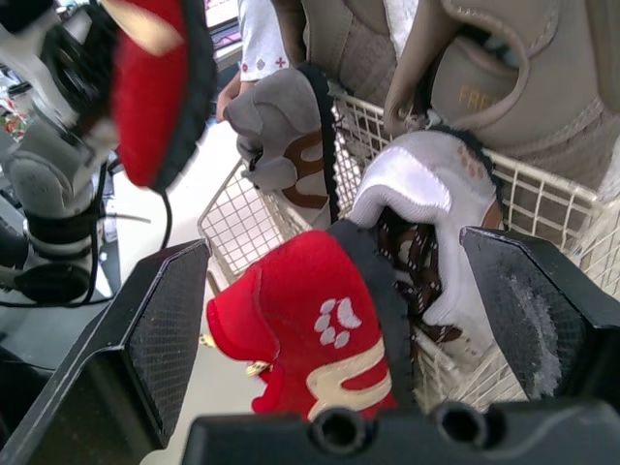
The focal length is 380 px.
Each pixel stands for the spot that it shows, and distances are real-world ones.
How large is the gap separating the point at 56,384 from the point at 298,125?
0.228 m

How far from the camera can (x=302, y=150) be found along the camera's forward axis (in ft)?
0.906

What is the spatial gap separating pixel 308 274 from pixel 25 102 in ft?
0.834

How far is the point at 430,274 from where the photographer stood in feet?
0.501

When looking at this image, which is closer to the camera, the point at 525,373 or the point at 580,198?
the point at 525,373

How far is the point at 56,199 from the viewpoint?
31.0 cm

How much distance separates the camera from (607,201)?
137 mm

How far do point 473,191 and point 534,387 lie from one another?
0.094 meters

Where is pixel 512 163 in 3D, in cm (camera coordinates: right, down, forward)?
(8.6, -2.9, 15.6)

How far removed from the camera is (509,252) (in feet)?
0.268

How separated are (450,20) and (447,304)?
0.374ft

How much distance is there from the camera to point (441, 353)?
0.155m

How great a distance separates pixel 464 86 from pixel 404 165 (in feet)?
0.180

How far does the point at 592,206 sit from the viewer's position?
14.1 cm

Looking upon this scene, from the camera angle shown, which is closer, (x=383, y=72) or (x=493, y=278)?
(x=493, y=278)

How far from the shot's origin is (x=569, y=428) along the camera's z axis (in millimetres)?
45

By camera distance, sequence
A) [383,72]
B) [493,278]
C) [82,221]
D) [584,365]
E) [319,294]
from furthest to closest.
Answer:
[82,221] → [383,72] → [319,294] → [493,278] → [584,365]

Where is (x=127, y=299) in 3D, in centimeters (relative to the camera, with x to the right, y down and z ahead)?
(-3.3, 1.2, 6.8)

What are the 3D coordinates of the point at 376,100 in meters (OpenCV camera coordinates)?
(0.046, -0.091, 0.258)

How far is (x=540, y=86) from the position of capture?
13.3 centimetres

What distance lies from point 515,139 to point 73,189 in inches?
12.56

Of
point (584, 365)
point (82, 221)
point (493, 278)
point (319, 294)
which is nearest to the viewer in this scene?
point (584, 365)

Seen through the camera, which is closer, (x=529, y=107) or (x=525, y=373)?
(x=525, y=373)
